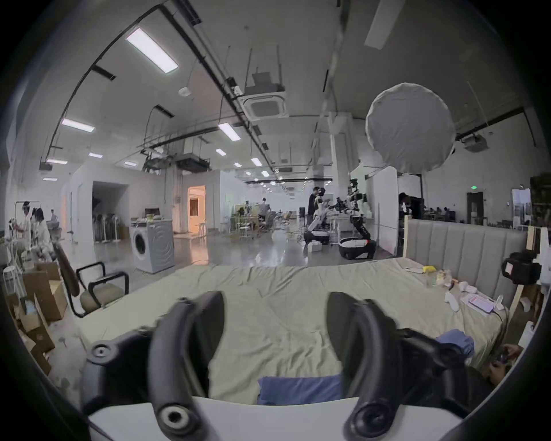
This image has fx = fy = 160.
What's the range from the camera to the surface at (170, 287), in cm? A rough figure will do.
Somewhere near 84 cm.
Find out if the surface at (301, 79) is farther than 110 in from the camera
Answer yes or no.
yes
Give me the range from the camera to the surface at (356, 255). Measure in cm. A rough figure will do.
Somewhere near 272 cm.
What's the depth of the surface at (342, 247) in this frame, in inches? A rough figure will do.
Close to 114 in.
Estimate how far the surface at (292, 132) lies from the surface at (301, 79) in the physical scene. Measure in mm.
Estimated: 3541 mm.
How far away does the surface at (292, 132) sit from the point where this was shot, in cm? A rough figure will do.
The surface at (292, 132) sits about 749 cm away.
